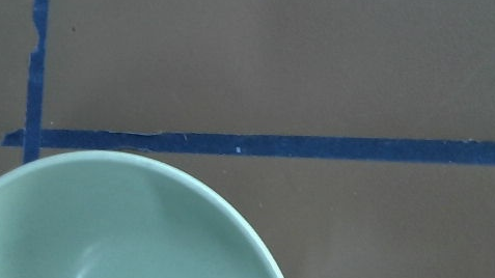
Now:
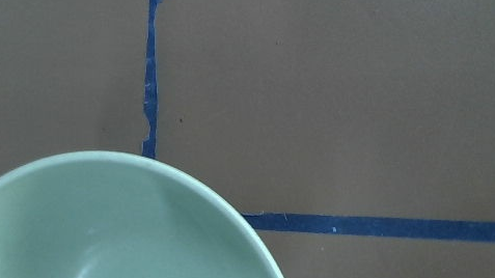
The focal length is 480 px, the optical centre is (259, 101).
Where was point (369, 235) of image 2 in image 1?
[276, 156]
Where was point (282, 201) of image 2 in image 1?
[183, 119]
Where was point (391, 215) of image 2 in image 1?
[301, 133]
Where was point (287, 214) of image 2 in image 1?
[188, 133]
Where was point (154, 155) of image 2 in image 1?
[42, 68]
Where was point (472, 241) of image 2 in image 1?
[387, 160]
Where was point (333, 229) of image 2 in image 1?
[237, 150]
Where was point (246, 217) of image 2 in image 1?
[142, 137]
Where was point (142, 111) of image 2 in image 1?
[31, 19]
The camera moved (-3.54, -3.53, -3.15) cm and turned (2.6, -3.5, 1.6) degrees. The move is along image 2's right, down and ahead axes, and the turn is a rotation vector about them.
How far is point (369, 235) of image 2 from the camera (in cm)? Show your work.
Same point in image 1: (276, 156)
Lens distortion: small
With the camera's turn undone = (276, 156) rotated by (-2.6, 3.5, -1.6) degrees = (308, 178)
Disparity in x = 308 - 369 = -61 px
Pixels from centre = 308 - 259 = 49 px
Depth = (focal length · move right - pixels from centre · move ahead) / disparity = (480 · (-3.54) - 49 · (-3.15)) / (-61) = (-1699.2 - (-154.35)) / (-61) = -1544.85 / (-61) = 25.3 cm
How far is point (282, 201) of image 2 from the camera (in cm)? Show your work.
Same point in image 1: (183, 119)
Lens distortion: small
With the camera's turn undone = (183, 119) rotated by (-2.6, 3.5, -1.6) degrees = (213, 142)
Disparity in x = 213 - 282 = -69 px
Pixels from centre = 213 - 259 = -46 px
Depth = (focal length · move right - pixels from centre · move ahead) / disparity = (480 · (-3.54) - (-46) · (-3.15)) / (-69) = (-1699.2 - 144.9) / (-69) = -1844.1 / (-69) = 26.7 cm
